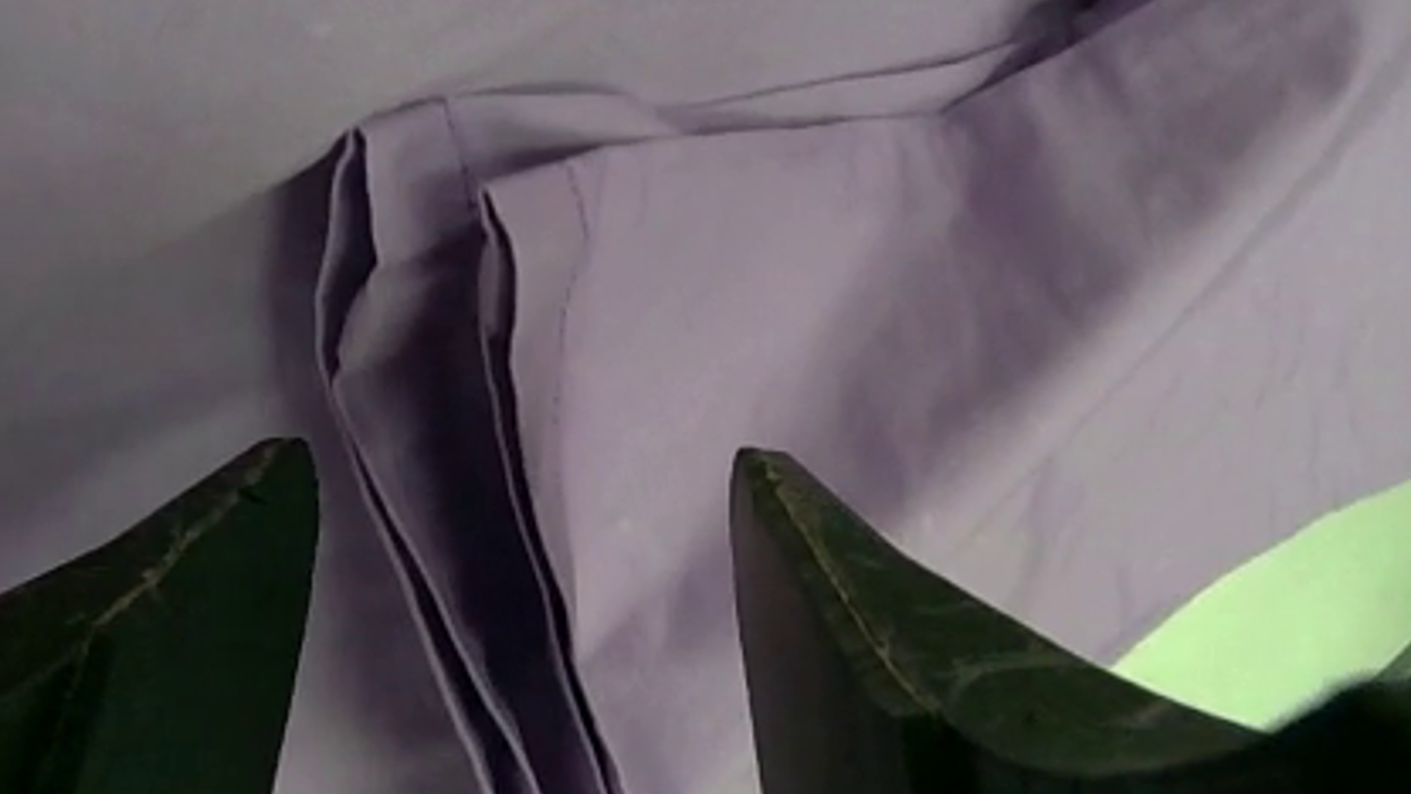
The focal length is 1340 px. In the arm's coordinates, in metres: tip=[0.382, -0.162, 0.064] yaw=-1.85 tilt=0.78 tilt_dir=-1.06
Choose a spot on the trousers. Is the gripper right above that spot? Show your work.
Trousers: pixel (15, 113)
Where the gripper would land: (396, 394)
Gap right in the picture ~ -0.042 m
Gap up in the picture ~ 0.041 m
Picture right, in the arm's axes = (cos(yaw), sin(yaw)) = (cos(-1.85), sin(-1.85)) = (-0.276, -0.961)
Picture up, in the arm's axes = (-sin(yaw), cos(yaw)) = (0.961, -0.276)
Move = gap right * picture right + gap up * picture up = -0.042 * (-0.276, -0.961) + 0.041 * (0.961, -0.276) = (0.051, 0.029) m
Goal = tip + move = (0.382, -0.162) + (0.051, 0.029) = (0.433, -0.133) m
Length of the move = sqrt(0.051**2 + 0.029**2) = 0.059 m
Lined up (within 0.02 m)? 0.059 >= 0.02, so no
